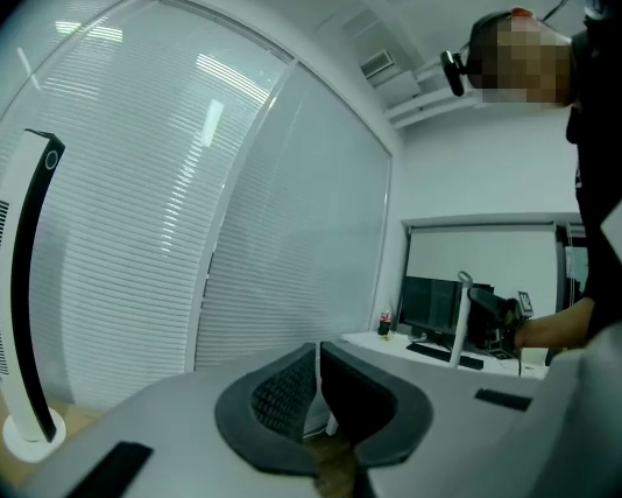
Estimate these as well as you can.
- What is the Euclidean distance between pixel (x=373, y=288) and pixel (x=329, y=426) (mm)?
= 1031
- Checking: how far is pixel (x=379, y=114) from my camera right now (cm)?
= 135.3
